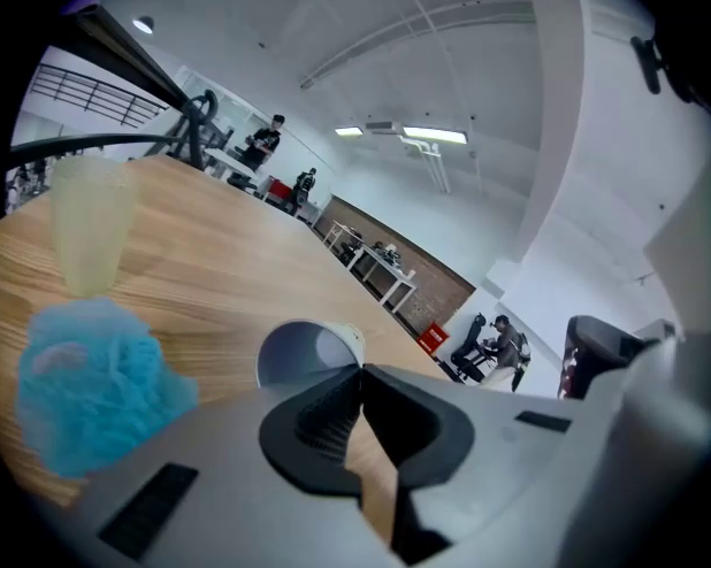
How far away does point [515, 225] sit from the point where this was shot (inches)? 93.8 in
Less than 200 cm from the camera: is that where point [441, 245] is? no
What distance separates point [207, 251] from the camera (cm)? 23.2 cm
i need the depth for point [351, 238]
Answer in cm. 451.9 cm
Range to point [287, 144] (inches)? 163.3 in
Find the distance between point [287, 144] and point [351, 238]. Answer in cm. 358.1 cm
